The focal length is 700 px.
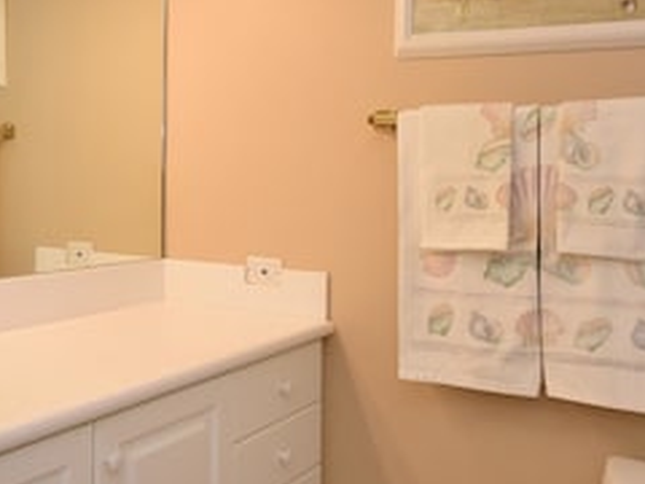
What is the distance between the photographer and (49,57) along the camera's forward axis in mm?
1700

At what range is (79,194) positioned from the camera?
5.84 feet

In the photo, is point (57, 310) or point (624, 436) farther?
point (57, 310)

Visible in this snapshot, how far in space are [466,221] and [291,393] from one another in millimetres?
562

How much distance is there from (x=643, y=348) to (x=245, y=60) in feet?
3.78

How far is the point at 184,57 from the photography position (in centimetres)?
192

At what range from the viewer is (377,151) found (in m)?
1.65

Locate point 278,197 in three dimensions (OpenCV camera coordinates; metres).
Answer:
(-0.11, -0.12, 1.79)

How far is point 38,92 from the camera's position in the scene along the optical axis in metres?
1.68

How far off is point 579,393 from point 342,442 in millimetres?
611

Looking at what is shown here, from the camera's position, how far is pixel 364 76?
1652mm

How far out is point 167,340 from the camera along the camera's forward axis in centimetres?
154

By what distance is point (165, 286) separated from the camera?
2.00 metres

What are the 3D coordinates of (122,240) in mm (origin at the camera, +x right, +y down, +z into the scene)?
(-528, -13, 1886)

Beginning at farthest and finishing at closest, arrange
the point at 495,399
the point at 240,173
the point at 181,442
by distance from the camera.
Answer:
1. the point at 240,173
2. the point at 495,399
3. the point at 181,442

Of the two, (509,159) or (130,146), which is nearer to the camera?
(509,159)

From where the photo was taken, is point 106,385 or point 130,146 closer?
point 106,385

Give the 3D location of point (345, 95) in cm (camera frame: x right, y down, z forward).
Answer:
(6, -36, 168)

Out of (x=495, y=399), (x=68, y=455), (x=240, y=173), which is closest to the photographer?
(x=68, y=455)

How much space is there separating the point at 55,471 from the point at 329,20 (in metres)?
1.14

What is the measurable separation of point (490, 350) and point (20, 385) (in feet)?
2.91

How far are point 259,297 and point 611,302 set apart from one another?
862mm

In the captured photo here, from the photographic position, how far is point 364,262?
1691 millimetres
